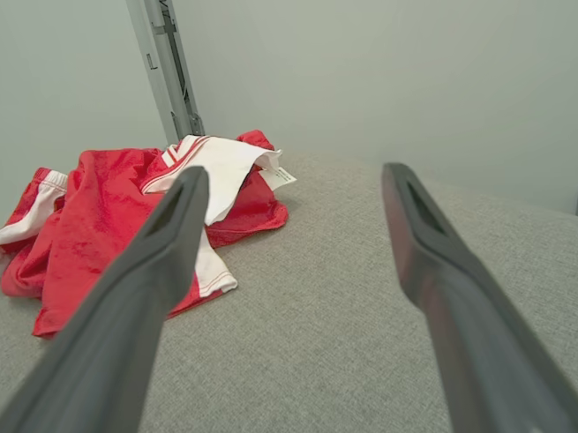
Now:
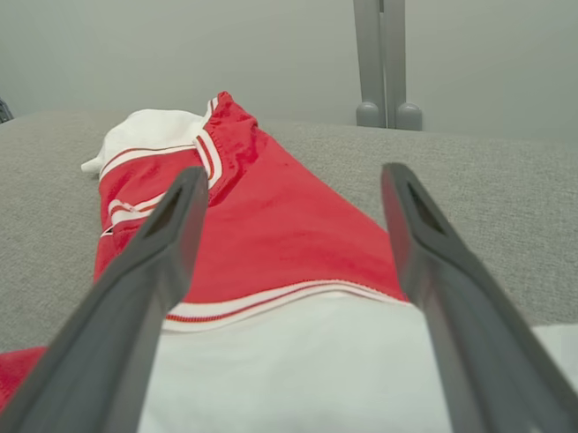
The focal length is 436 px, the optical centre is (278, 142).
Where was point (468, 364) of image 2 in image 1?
on the gripper
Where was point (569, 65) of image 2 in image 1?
out of view
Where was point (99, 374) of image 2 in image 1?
on the gripper
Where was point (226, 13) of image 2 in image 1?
[442, 68]
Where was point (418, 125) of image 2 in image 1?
out of view
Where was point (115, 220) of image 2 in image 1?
hidden
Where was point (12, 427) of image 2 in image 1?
on the gripper
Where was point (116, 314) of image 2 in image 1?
on the gripper
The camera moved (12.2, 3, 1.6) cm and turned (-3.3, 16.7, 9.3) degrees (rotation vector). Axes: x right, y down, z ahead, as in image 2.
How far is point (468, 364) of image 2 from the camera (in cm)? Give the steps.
Same point in image 1: it moves with the camera, so can't triangulate
Depth by eye ≈ 6.5 cm
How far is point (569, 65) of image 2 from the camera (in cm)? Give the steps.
Same point in image 1: out of view, so can't triangulate
Depth by eye ≈ 58.0 cm
